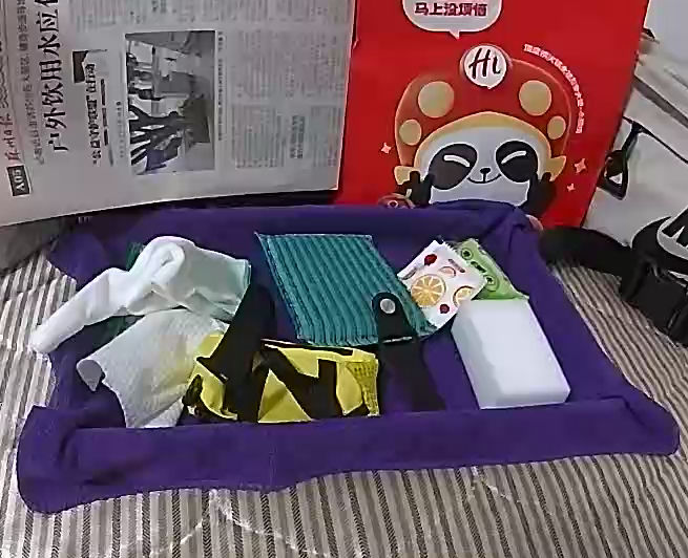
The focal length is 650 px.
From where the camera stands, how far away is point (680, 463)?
37.8cm

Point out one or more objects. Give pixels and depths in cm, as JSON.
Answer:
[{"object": "small fruit-print packet", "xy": [445, 283], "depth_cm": 43.9}, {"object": "panda", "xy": [493, 52], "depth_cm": 45.0}, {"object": "flat teal ribbed cloth", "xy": [330, 283], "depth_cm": 42.8}, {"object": "pale patterned paper towel", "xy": [157, 372], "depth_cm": 34.2}, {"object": "white rectangular sponge block", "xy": [508, 357], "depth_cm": 38.1}, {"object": "crumpled white sock", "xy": [120, 294], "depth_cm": 36.1}]

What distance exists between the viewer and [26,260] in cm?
45.5

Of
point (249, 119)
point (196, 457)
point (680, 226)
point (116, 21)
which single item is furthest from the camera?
point (680, 226)

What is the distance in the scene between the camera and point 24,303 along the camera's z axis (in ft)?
1.371

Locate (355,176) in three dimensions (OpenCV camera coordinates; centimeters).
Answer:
(1.0, -7.9, 49.2)

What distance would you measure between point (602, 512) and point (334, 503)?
0.161m

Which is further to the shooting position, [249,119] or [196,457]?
[249,119]

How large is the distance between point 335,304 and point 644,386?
0.236 m

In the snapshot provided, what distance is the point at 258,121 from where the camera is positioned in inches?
17.56

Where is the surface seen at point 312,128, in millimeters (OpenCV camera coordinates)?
(-21, -109, 459)

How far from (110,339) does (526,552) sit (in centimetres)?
26.4

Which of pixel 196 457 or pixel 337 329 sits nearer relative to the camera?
pixel 196 457

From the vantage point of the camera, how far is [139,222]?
17.69 inches

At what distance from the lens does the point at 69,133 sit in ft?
1.313

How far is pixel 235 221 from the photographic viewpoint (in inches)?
18.37

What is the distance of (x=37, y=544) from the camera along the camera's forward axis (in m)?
0.277

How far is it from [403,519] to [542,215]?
31.5cm
